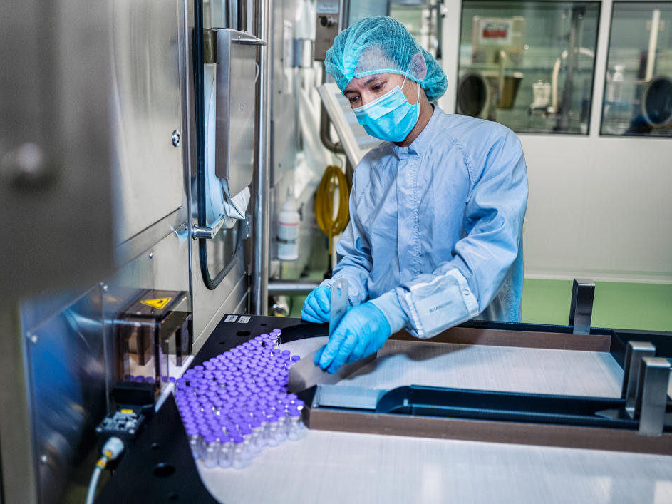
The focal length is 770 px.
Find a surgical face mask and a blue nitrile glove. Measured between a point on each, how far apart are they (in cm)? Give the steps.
Surgical face mask: pixel (389, 115), depth ≈ 167.9 cm
Blue nitrile glove: pixel (354, 337), depth ≈ 132.9 cm
Difference in the image plane ≈ 43.3 cm
Depth difference = 167.9 - 132.9 = 35.0 cm
Total distance = sqrt(difference in the image plane^2 + depth difference^2) = sqrt(43.3^2 + 35.0^2) = 55.7 cm
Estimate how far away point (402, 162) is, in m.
1.734
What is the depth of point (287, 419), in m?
1.216
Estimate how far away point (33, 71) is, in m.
0.961
